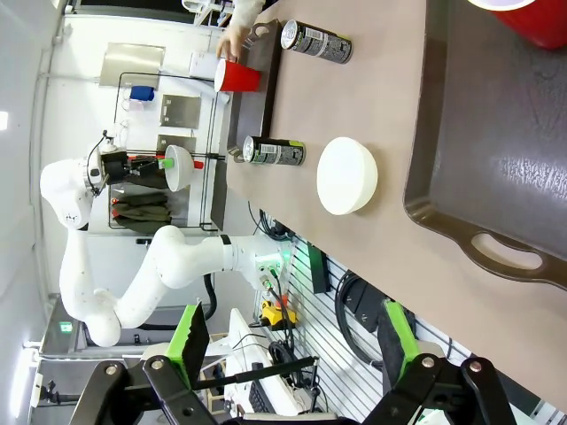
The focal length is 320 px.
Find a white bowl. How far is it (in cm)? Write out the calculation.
Location: (347, 170)
Opposite edges: (347, 137), (347, 212)
Apparent size = 212 - 137 = 75 px
Real size ~ 10.6 cm
Distance from the camera = focal length * real size / apparent size = 320 * 10.6 / 75 = 45.2 cm
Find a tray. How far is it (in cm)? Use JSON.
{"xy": [489, 164], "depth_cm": 29.4}
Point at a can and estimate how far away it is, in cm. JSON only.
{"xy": [306, 39], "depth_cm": 44.4}
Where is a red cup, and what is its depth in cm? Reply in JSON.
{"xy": [233, 77], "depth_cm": 75.0}
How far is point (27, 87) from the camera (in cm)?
252.0
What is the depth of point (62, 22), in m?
2.728
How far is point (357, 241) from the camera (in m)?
0.500
